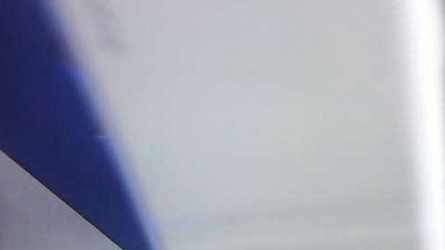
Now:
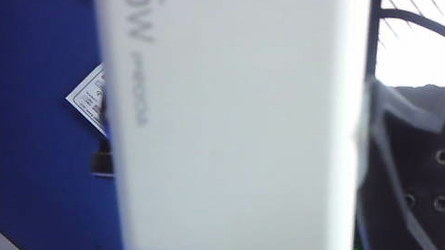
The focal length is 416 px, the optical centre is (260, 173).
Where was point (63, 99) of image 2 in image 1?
hidden
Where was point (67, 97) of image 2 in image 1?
hidden
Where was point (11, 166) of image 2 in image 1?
[27, 98]
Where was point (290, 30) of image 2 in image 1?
out of view
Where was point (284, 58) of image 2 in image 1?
out of view
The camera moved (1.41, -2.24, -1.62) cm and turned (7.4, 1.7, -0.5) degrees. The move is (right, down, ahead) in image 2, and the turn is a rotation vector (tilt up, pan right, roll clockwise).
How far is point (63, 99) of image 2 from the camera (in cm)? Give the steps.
In image 1: hidden, so can't triangulate
Depth ≈ 55.0 cm
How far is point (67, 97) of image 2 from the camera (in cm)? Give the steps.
In image 1: hidden, so can't triangulate
Depth ≈ 54.9 cm
